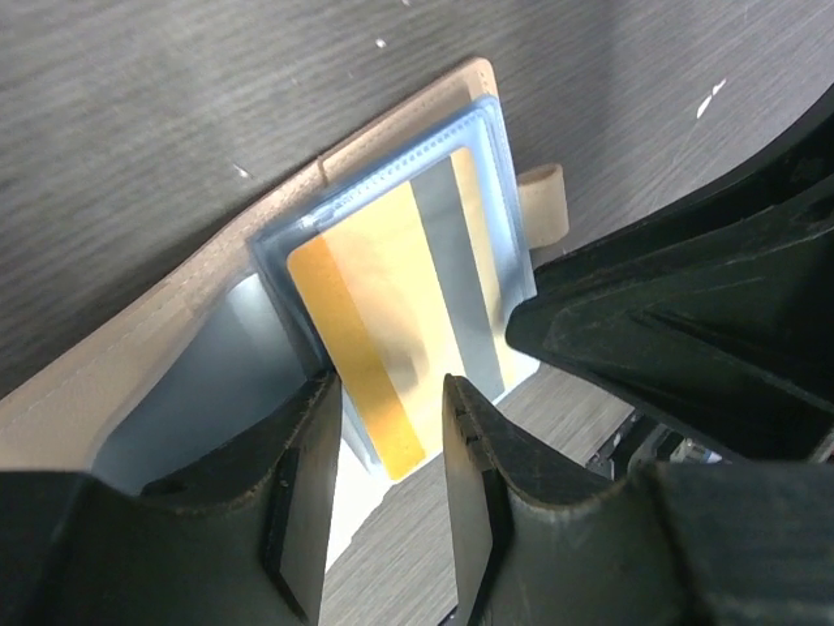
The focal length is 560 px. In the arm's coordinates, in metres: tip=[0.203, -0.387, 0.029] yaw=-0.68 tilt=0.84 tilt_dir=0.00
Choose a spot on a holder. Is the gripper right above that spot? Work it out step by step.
Holder: at (172, 352)
Going straight down, the gripper lands at: (376, 378)
Error right in the picture ≈ -0.049 m
Error up in the picture ≈ 0.021 m
Picture right, in the arm's axes = (cos(yaw), sin(yaw)) = (cos(-0.68), sin(-0.68)) = (0.778, -0.629)
Picture up, in the arm's axes = (-sin(yaw), cos(yaw)) = (0.629, 0.778)
Move = error right × picture right + error up × picture up = -0.049 × (0.778, -0.629) + 0.021 × (0.629, 0.778) = (-0.025, 0.047) m
New position = tip + move = (0.203, -0.387) + (-0.025, 0.047) = (0.178, -0.340) m
Distance to move = √((-0.025)² + 0.047²) = 0.053 m
Lined up (within 0.02 m)? 0.053 ≥ 0.02, so no
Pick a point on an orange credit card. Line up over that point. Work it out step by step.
Orange credit card: at (391, 318)
Going straight down, the gripper lands at: (376, 378)
Error right in the picture ≈ 0.005 m
Error up in the picture ≈ 0.017 m
Picture right, in the arm's axes = (cos(yaw), sin(yaw)) = (cos(-0.68), sin(-0.68)) = (0.778, -0.629)
Picture up, in the arm's axes = (-sin(yaw), cos(yaw)) = (0.629, 0.778)
Move = error right × picture right + error up × picture up = 0.005 × (0.778, -0.629) + 0.017 × (0.629, 0.778) = (0.015, 0.010) m
New position = tip + move = (0.203, -0.387) + (0.015, 0.010) = (0.218, -0.377) m
Distance to move = √(0.015² + 0.010²) = 0.018 m
Lined up before moving (within 0.02 m)? 0.018 < 0.02, so yes
